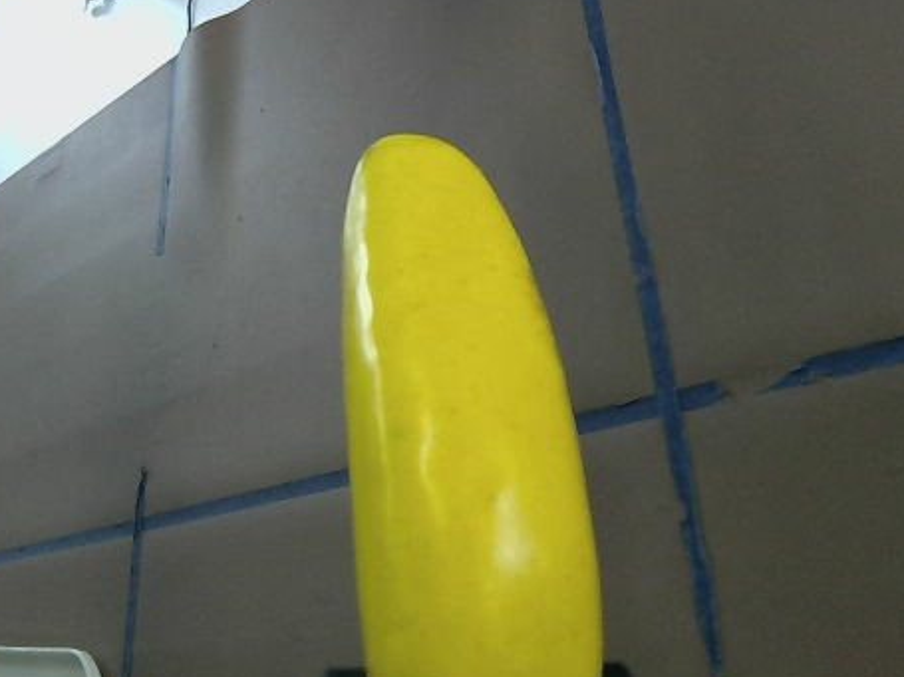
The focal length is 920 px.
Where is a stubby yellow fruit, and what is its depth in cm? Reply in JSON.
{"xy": [477, 566], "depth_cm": 11.8}
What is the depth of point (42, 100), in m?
1.255
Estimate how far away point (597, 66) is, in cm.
48.1
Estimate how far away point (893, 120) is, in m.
0.369
